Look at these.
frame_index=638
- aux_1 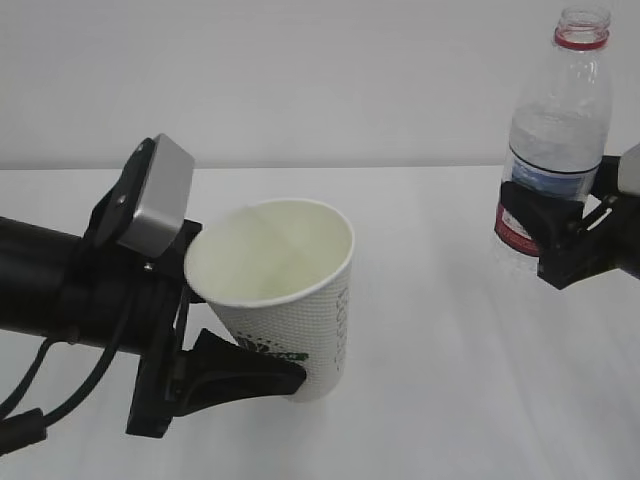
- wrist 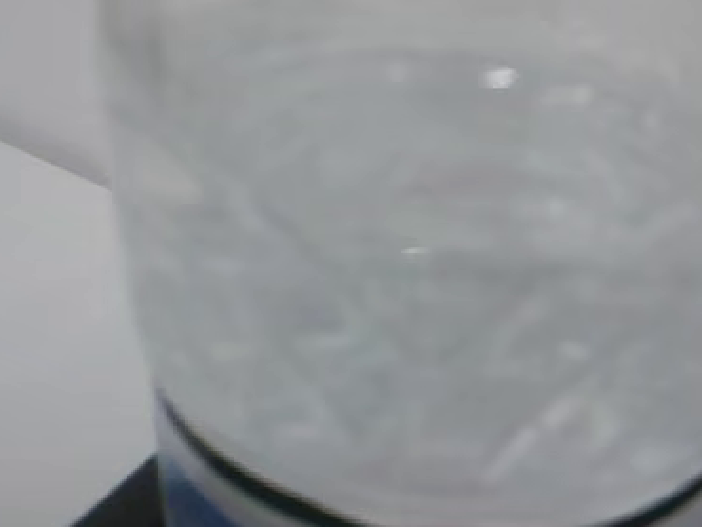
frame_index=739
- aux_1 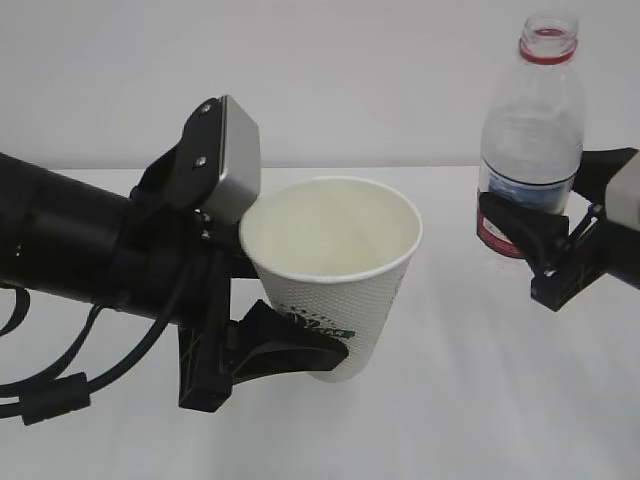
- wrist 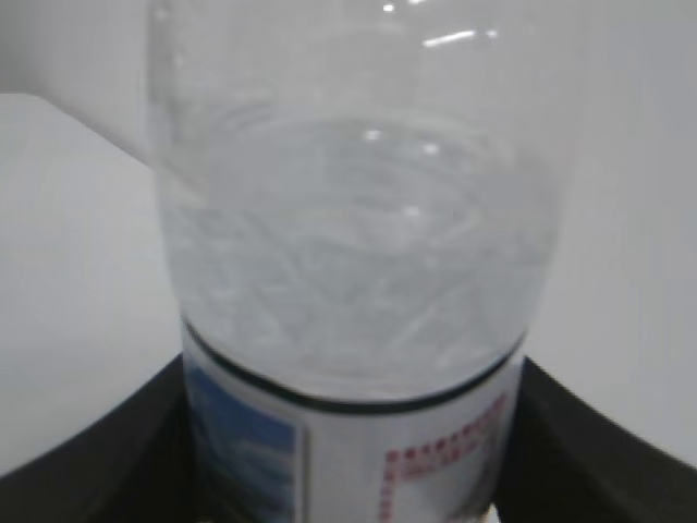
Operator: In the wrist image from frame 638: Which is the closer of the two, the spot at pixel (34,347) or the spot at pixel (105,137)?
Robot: the spot at pixel (34,347)
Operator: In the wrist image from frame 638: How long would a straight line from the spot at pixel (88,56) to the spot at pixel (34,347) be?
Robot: 18.4 centimeters
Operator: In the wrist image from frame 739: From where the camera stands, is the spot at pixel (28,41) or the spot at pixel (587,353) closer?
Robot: the spot at pixel (587,353)
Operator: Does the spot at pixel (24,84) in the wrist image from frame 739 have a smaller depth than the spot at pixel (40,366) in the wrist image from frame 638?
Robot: no
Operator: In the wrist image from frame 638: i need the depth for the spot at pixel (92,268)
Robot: 52.7 centimeters
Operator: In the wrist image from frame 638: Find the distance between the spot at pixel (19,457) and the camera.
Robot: 39.5 centimeters
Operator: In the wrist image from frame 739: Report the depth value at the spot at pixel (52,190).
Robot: 54.2 centimeters
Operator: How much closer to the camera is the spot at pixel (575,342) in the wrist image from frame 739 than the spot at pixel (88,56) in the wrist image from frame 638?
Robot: 15.1 centimeters
